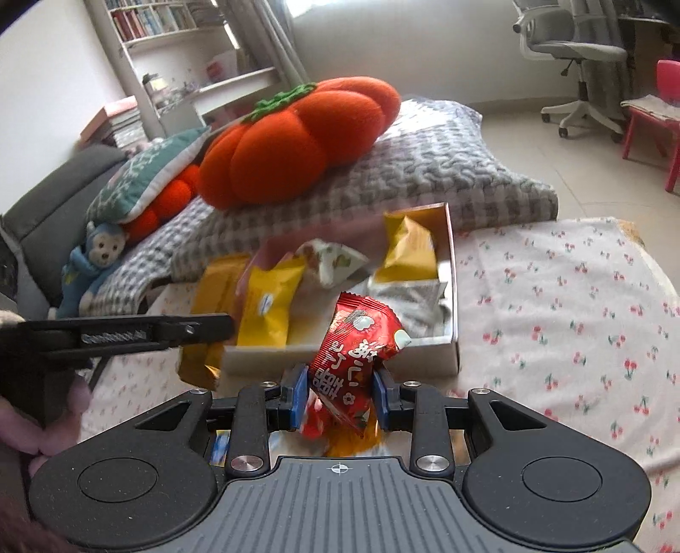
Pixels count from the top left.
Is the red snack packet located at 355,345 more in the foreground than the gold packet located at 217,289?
yes
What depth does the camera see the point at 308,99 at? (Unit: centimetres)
40.6 centimetres
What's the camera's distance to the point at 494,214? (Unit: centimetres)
35.3 centimetres
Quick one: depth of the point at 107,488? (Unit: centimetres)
3.9 centimetres
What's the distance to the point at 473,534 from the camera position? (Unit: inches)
1.4 inches
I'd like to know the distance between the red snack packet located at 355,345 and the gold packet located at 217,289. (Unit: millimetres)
133 millimetres
